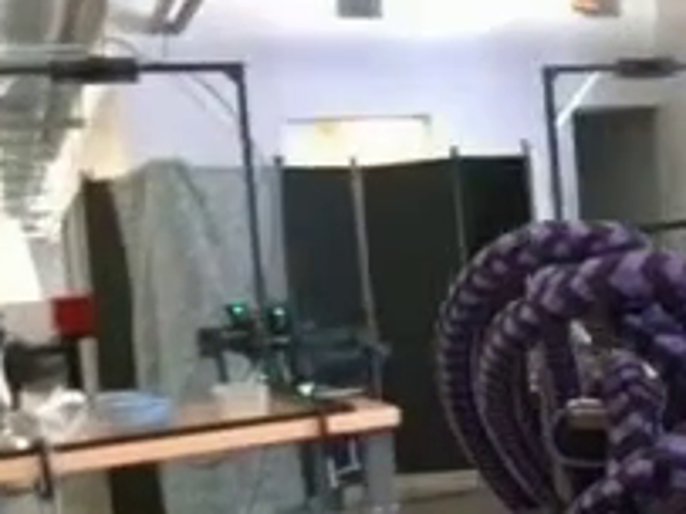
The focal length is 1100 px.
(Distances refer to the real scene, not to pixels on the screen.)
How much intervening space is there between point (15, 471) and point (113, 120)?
2.11 m

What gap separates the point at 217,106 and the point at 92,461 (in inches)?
84.06

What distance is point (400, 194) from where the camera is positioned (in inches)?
203.13

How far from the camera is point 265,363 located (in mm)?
3455

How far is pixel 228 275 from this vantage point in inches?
168.04

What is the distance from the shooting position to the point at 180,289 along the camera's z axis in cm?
410.1

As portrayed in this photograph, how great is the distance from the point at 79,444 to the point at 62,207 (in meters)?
1.88

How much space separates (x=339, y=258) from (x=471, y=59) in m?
1.26

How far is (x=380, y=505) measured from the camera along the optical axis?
10.350 ft

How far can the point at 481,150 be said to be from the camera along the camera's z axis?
5.44 meters

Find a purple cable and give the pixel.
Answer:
(603,387)

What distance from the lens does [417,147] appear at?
537.7 cm

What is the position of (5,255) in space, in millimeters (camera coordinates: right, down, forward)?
(-876, 5, 3030)

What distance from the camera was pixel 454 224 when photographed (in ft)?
16.96

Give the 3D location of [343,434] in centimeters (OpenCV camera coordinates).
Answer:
(0.5, 46.2, 283.5)
